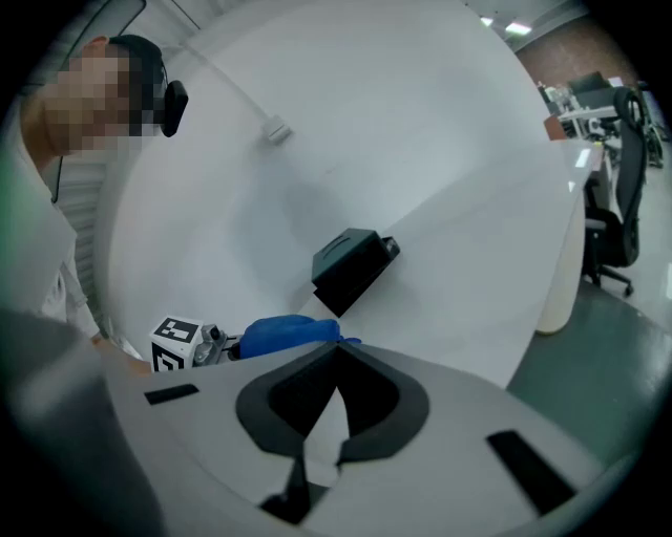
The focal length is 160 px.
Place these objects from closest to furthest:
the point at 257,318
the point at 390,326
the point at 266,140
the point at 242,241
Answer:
the point at 390,326 → the point at 266,140 → the point at 242,241 → the point at 257,318

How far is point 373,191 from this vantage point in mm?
562

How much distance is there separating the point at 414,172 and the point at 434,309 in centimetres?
56.8

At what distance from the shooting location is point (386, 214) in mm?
588

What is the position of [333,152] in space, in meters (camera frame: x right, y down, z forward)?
(-0.016, -0.418, 0.513)

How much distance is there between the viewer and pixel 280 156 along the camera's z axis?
1.682 ft

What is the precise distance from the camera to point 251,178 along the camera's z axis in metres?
0.534

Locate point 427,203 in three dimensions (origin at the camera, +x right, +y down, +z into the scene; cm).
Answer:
(33.9, -23.4, 53.1)

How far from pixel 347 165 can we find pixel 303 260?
408mm

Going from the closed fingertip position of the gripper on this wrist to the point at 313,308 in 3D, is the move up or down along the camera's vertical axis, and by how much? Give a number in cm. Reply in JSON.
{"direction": "down", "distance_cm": 7.5}

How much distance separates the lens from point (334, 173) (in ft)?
1.770

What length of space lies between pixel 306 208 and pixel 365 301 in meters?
0.429

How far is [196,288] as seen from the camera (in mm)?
695

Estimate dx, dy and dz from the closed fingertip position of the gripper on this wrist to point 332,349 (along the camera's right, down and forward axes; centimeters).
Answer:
(0.3, 0.2, -0.9)

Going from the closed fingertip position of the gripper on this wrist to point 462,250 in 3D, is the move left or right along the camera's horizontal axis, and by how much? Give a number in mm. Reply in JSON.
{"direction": "right", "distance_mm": 233}

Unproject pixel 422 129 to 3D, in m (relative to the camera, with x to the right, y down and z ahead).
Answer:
(0.339, -0.546, 0.474)

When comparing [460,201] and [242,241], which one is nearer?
[460,201]

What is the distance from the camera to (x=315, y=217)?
1.940 feet

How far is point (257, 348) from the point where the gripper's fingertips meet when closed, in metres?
0.144

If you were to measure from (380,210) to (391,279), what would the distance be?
0.360 m

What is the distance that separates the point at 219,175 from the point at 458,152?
1.011 meters

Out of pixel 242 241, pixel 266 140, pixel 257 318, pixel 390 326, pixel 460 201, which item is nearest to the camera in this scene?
pixel 390 326

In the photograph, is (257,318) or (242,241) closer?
(242,241)

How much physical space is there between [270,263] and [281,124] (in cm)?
54.8

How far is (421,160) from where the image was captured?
0.519 m

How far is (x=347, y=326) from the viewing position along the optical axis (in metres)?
0.297

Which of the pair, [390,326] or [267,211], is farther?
[267,211]
